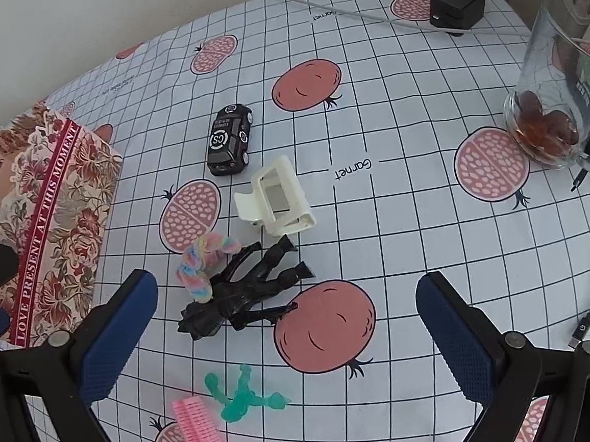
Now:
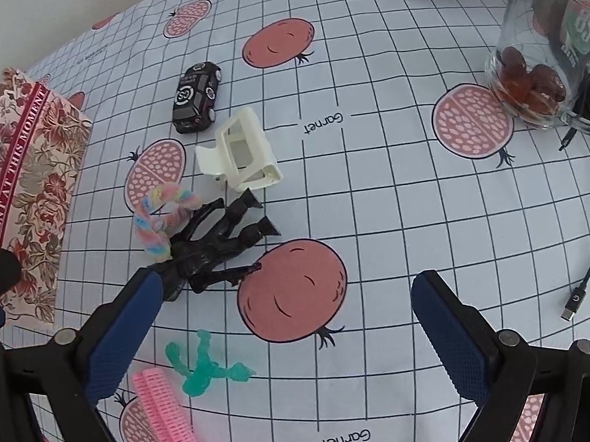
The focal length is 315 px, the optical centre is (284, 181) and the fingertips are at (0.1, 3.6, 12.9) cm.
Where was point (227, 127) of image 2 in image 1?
[263, 174]
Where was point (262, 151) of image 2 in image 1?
[298, 199]
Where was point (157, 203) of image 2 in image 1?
[203, 251]
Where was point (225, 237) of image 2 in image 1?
[263, 279]
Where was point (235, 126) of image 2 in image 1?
[270, 172]
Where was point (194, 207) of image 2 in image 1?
[234, 252]
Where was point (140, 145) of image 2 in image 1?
[173, 184]
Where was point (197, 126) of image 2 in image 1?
[231, 170]
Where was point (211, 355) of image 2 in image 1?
[251, 385]
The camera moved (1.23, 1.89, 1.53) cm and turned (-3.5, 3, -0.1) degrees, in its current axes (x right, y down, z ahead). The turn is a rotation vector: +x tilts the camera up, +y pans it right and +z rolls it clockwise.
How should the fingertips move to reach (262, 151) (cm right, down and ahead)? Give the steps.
In image 1: (298, 199)
Lens distortion: small
Without the rotation = (298, 199) rotated by (3.5, -3, 0.1) degrees = (281, 180)
Parallax in y = 180 − 151 = 29 px
Pixels from centre = 180 − 181 = -1 px
Depth = (focal length × move down − pixels from centre × move ahead) / parallax = (315 × 1.89 − (-1) × 1.53) / 29 = (595.35 − (-1.53)) / 29 = 596.88 / 29 = 20.6 cm
Right of the camera = (x − centre x) × depth / focal length = (262 − 284) × 20.6 / 315 = -1.4 cm
Down from the camera = (y − centre y) × depth / focal length = (151 − 181) × 20.6 / 315 = -2.0 cm
Offset = (right, down, depth) − fingertips = (-1.4, -2.0, 20.6) − (0.1, 3.6, 12.9) = (-1.5, -5.6, 7.7) cm
Would the fingertips close on that exact spot? no
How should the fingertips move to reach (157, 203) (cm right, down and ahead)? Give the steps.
In image 1: (203, 251)
Lens distortion: too large to triangulate
Depth by eye ≈ 16.4 cm
Right of the camera ≈ -7.0 cm
Down from the camera ≈ 1.2 cm
Offset = (right, down, depth) − fingertips = (-7.0, 1.2, 16.4) − (0.1, 3.6, 12.9) = (-7.1, -2.4, 3.5) cm
Would the fingertips close on that exact spot? no
